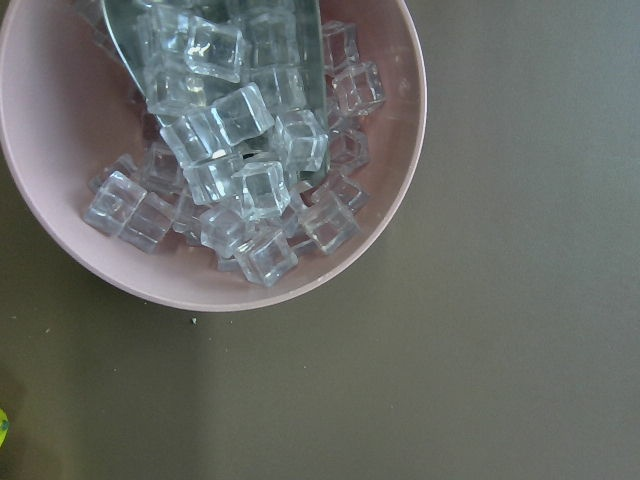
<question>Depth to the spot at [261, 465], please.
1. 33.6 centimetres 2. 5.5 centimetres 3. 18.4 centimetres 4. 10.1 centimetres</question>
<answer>1</answer>
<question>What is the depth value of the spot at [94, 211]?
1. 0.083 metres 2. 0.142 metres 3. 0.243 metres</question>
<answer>3</answer>
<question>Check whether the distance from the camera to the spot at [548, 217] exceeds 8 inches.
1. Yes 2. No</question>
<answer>1</answer>
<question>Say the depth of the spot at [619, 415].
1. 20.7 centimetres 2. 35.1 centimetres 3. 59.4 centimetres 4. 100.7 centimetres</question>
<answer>2</answer>
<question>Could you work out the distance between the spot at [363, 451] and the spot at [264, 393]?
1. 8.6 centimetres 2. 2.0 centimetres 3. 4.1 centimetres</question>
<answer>1</answer>
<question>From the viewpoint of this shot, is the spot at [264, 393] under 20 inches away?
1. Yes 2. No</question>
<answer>1</answer>
